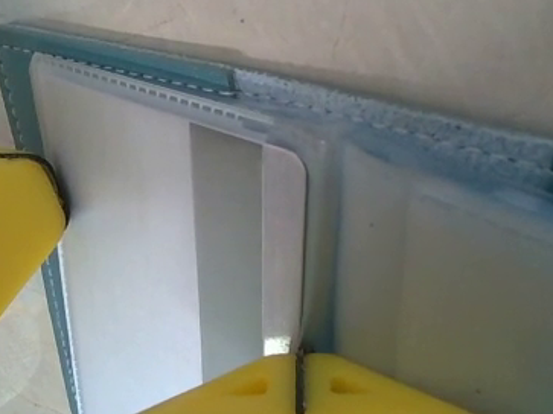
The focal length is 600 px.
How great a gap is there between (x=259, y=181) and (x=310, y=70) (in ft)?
0.056

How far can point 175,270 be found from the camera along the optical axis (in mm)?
104

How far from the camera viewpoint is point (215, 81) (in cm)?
8.5

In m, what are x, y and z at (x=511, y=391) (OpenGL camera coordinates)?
(0.029, -0.023, -0.075)

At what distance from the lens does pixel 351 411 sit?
7.3 cm

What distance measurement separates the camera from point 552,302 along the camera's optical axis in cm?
6.7

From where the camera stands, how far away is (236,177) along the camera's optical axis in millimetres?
86

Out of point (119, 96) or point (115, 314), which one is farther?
point (115, 314)

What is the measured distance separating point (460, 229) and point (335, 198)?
1.7cm

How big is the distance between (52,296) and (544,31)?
11.9 cm

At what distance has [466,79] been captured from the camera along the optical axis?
0.217 feet

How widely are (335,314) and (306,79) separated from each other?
3.4cm

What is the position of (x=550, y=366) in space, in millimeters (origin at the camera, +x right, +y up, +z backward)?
(32, -19, -70)

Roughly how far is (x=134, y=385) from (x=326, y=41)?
91mm

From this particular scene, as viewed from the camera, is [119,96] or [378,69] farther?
[119,96]

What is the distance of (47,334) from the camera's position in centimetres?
16.4

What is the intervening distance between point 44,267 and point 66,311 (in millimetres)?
11

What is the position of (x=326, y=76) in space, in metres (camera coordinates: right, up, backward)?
(0.007, 0.017, -0.076)

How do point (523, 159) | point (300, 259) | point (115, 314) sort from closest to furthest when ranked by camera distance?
point (523, 159), point (300, 259), point (115, 314)

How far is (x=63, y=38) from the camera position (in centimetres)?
10.1

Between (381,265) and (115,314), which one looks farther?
(115,314)

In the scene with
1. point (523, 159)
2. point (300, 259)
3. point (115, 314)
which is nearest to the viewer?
point (523, 159)

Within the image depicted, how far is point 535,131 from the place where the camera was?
0.212 feet
